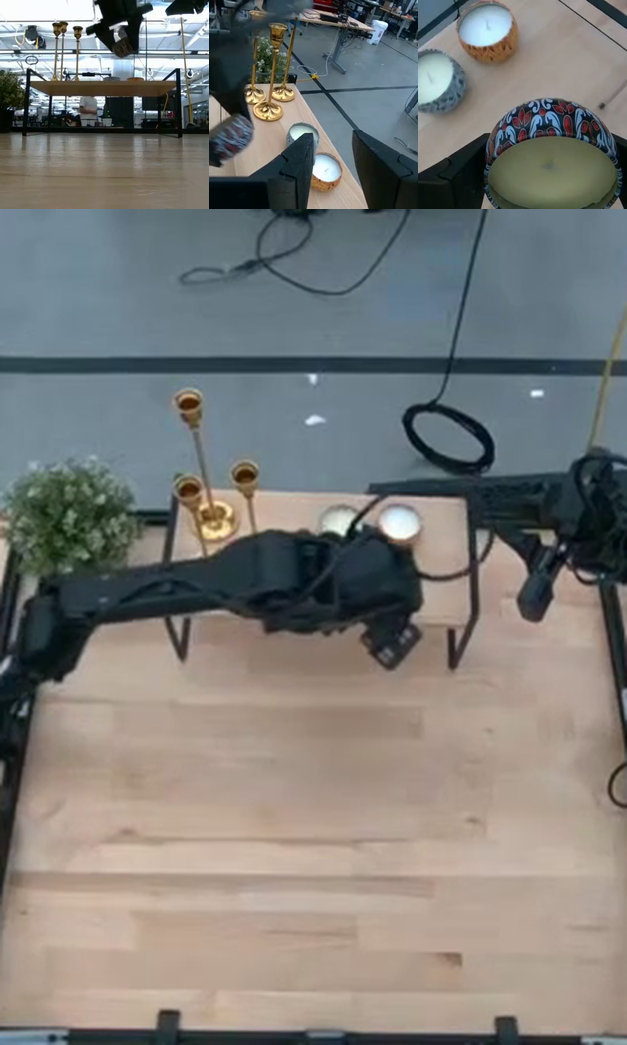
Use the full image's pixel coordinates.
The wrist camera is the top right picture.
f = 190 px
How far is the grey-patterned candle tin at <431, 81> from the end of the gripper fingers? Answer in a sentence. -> The distance separating the grey-patterned candle tin at <431, 81> from the fingertips is 130 millimetres.
